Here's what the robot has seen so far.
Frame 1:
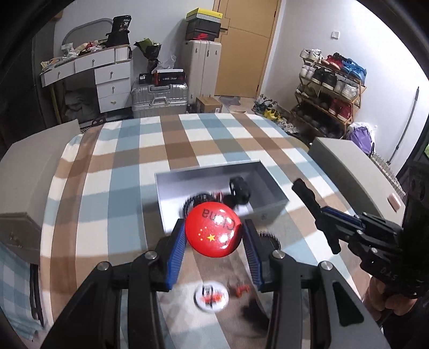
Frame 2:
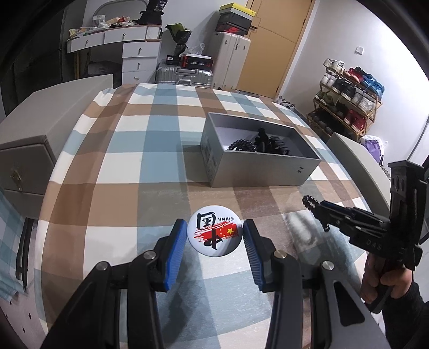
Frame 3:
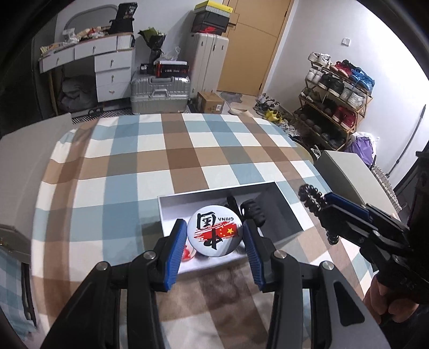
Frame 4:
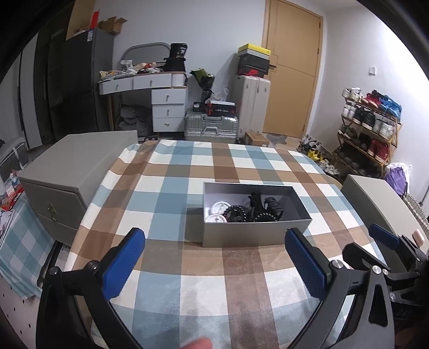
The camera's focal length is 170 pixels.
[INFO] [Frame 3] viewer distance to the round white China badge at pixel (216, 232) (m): 0.118
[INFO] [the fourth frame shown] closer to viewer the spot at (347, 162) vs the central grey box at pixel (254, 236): central grey box at pixel (254, 236)
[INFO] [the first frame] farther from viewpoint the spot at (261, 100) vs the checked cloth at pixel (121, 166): spot at (261, 100)
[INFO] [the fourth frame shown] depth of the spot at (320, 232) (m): 0.296
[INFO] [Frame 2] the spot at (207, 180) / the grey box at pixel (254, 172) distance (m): 0.067
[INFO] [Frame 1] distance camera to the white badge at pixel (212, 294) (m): 0.177
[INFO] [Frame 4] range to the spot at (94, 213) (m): 0.276
